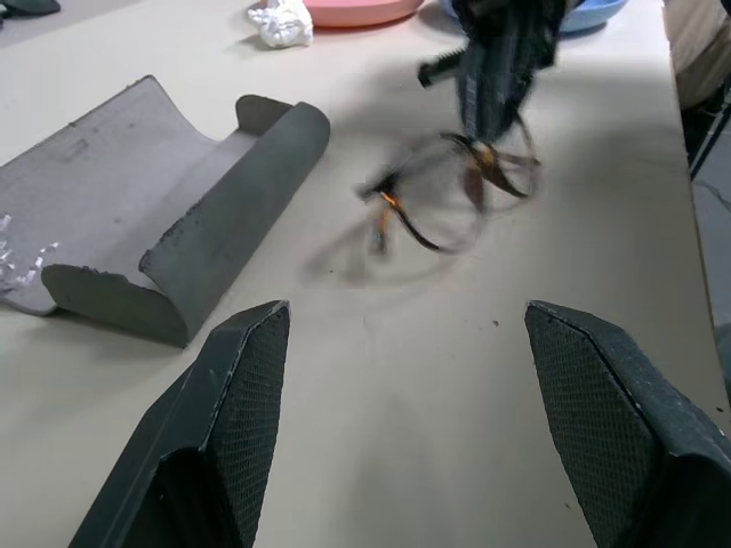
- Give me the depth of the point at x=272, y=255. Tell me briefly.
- 20.7 centimetres from the camera.
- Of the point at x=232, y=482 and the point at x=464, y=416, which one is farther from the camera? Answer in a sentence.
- The point at x=464, y=416 is further.
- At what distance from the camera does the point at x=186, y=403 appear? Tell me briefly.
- About 6.5 centimetres from the camera.
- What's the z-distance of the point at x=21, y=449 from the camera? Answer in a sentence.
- The camera is 14.1 centimetres from the point at x=21, y=449.
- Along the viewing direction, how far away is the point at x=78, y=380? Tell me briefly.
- 16.0 centimetres.
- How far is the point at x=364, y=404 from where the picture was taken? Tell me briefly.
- 15.1 centimetres from the camera.
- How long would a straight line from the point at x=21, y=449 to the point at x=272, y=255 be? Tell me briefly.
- Looks like 11.3 centimetres.
